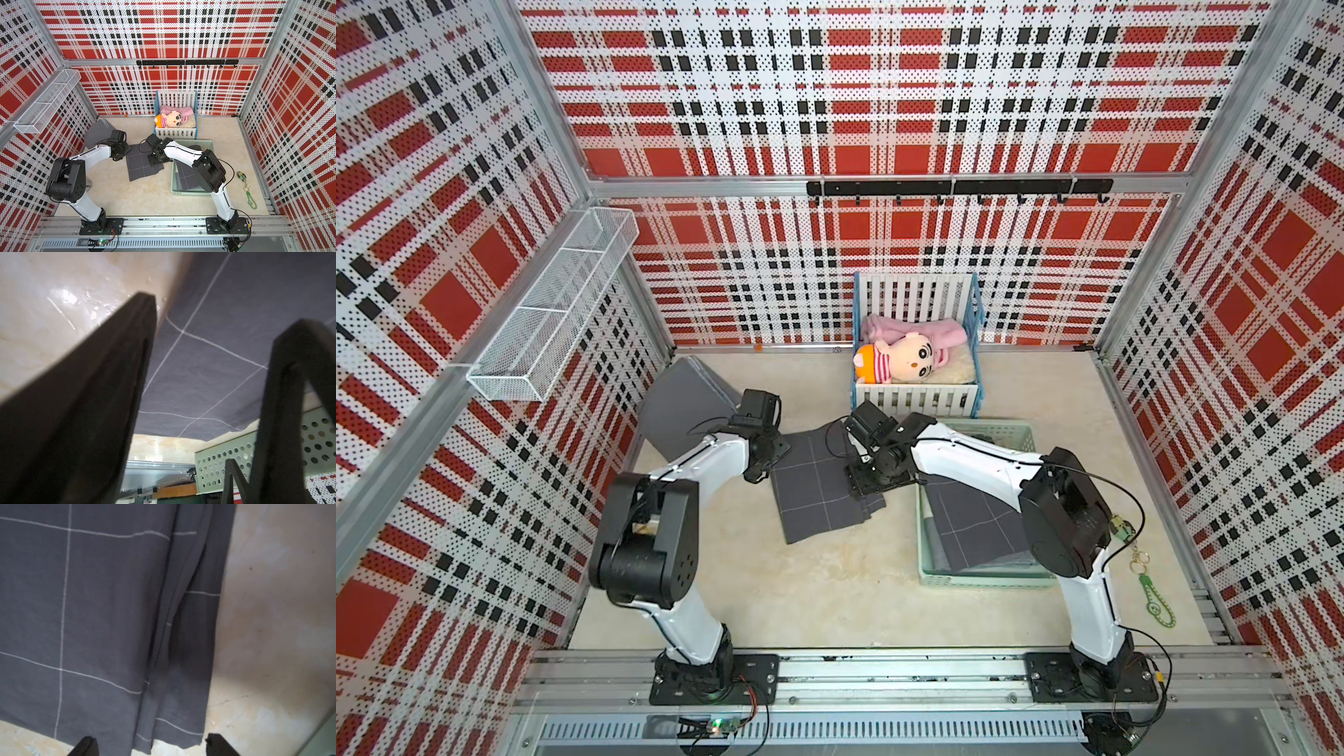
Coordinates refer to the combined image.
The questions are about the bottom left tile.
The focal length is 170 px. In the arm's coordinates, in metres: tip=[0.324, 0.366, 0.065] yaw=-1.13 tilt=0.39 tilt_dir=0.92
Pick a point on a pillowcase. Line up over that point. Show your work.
Pillowcase: at (62, 607)
Where the gripper would land: (159, 712)
Gap right in the image ≈ -0.071 m
Gap up in the image ≈ 0.078 m
Image right, in the arm's axes = (cos(yaw), sin(yaw)) = (cos(-1.13), sin(-1.13)) = (0.427, -0.904)
Image up, in the arm's axes = (-sin(yaw), cos(yaw)) = (0.904, 0.427)
Move = gap right × image right + gap up × image up = -0.071 × (0.427, -0.904) + 0.078 × (0.904, 0.427) = (0.040, 0.097) m
New position = tip + move = (0.324, 0.366) + (0.040, 0.097) = (0.364, 0.463) m
Length of the move = √(0.040² + 0.097²) = 0.105 m
Lined up to begin with (within 0.02 m)? 0.105 ≥ 0.02, so no
